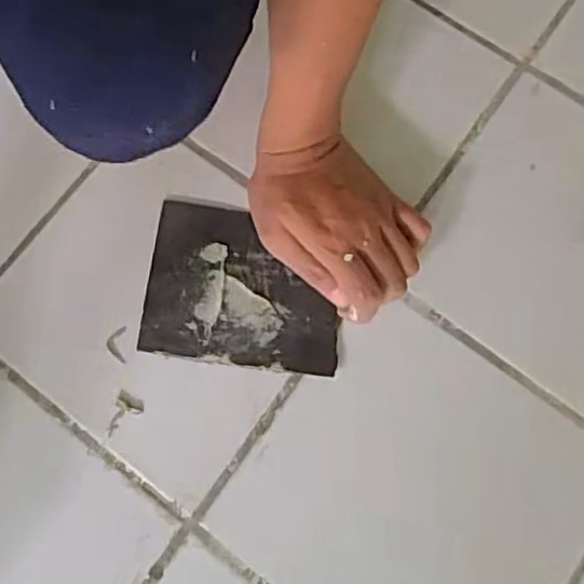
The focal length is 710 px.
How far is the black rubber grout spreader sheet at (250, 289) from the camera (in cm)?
51.4
